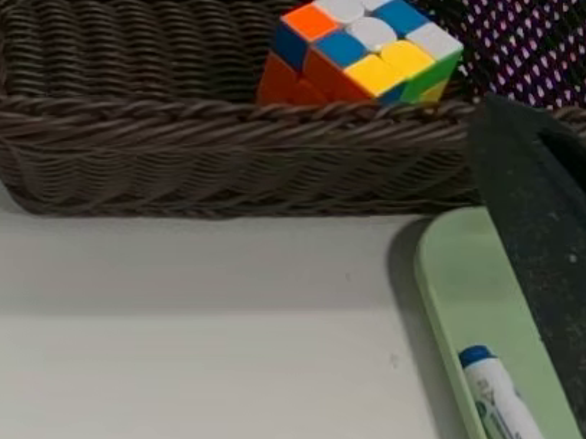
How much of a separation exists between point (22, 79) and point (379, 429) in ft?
0.700

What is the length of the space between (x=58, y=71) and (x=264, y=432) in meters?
0.190

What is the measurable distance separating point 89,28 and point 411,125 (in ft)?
0.622

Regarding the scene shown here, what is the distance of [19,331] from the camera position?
0.353 m

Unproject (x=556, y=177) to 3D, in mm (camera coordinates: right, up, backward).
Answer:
(27, 5, -111)

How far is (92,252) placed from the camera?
1.264 feet

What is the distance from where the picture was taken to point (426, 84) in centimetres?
41.1

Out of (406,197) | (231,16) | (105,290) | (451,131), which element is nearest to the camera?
(451,131)

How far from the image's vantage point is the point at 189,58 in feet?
1.486

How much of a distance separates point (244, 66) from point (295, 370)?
15.7 centimetres

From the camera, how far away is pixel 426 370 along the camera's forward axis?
1.301 feet

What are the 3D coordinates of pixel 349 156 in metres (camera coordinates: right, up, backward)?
(0.019, 0.023, -0.356)

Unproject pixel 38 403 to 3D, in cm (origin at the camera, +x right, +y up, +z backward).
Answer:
(-9.3, -6.9, -33.8)

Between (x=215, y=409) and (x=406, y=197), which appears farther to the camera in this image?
(x=406, y=197)

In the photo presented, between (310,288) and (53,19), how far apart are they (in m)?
0.181

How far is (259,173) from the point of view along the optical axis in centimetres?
36.8

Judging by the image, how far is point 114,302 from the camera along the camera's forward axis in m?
0.374

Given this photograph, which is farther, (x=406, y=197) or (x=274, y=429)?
(x=406, y=197)

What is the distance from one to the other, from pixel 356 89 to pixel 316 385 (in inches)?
4.59

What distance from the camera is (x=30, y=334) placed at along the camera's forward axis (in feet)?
1.162

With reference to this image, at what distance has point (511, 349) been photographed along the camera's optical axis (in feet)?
1.348

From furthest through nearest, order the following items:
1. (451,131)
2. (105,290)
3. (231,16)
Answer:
(231,16), (105,290), (451,131)

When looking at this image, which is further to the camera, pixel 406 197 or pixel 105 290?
pixel 406 197
